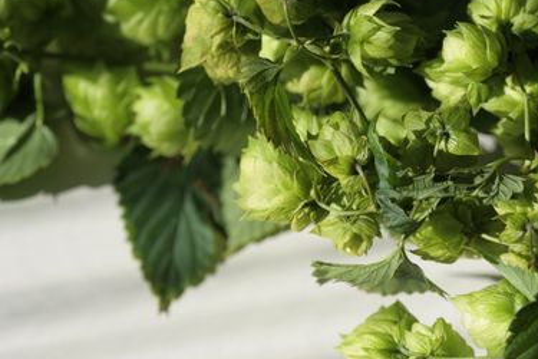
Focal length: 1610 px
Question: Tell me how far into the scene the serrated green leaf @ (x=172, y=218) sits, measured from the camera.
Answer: about 69.4 cm

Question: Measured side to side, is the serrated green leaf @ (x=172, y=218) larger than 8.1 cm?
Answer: no

